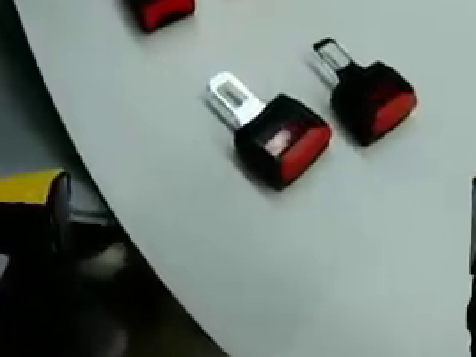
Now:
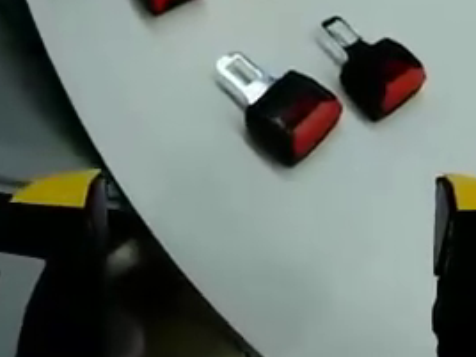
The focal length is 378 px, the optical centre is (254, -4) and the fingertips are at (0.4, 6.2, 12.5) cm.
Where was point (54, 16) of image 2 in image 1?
[46, 33]
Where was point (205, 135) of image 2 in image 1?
[194, 157]
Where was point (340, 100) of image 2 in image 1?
[329, 125]
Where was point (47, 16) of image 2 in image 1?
[38, 32]
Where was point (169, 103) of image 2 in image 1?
[159, 124]
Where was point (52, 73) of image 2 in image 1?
[44, 91]
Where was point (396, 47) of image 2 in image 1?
[388, 71]
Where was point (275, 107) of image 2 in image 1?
[265, 131]
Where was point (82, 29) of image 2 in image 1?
[74, 46]
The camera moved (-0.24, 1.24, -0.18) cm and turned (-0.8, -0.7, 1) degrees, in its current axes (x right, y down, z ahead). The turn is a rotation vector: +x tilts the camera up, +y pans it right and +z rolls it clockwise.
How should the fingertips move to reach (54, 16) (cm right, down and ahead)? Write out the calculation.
In image 1: (46, 33)
Lens distortion: too large to triangulate
Estimated depth ≈ 30.5 cm
Right of the camera ≈ -18.0 cm
Down from the camera ≈ 1.8 cm
Offset = (right, down, depth) − fingertips = (-18.0, 1.8, 30.5) − (0.4, 6.2, 12.5) = (-18.4, -4.4, 18.0) cm
Between the fingers? no
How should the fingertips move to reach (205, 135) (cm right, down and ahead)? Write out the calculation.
In image 1: (194, 157)
Lens distortion: too large to triangulate
Estimated depth ≈ 23.9 cm
Right of the camera ≈ -3.3 cm
Down from the camera ≈ 9.3 cm
Offset = (right, down, depth) − fingertips = (-3.3, 9.3, 23.9) − (0.4, 6.2, 12.5) = (-3.7, 3.1, 11.4) cm
Between the fingers? no
